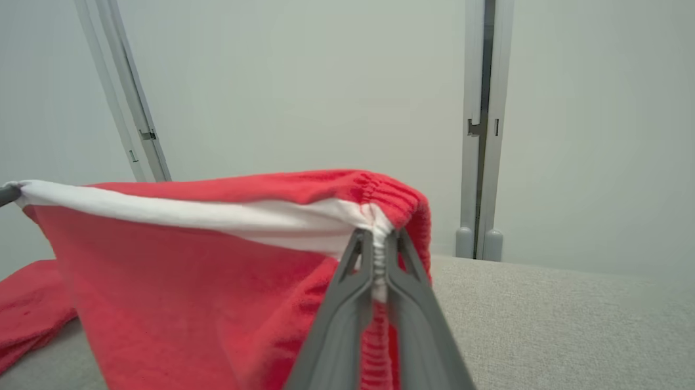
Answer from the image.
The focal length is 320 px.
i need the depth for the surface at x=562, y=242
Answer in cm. 68.9 centimetres
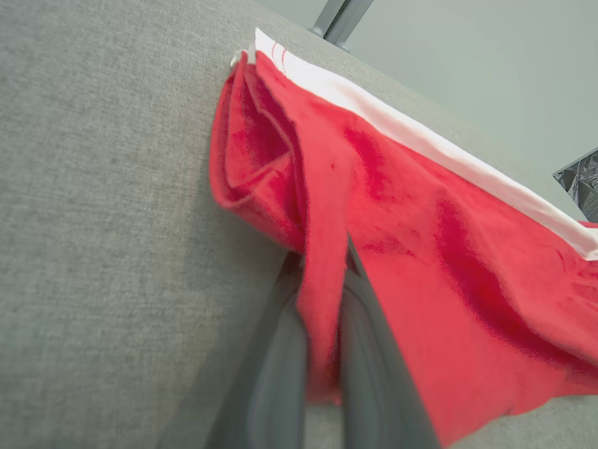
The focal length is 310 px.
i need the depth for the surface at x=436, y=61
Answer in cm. 68.5 centimetres
